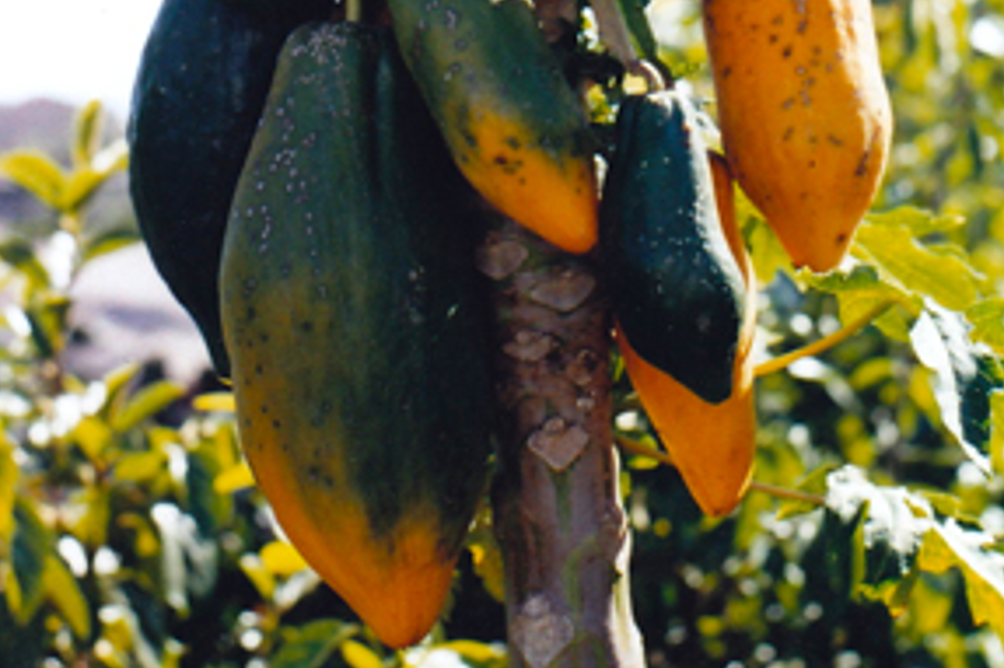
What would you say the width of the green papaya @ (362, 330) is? 117 millimeters
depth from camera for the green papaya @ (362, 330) 1125 millimeters
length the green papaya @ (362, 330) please 287 millimeters
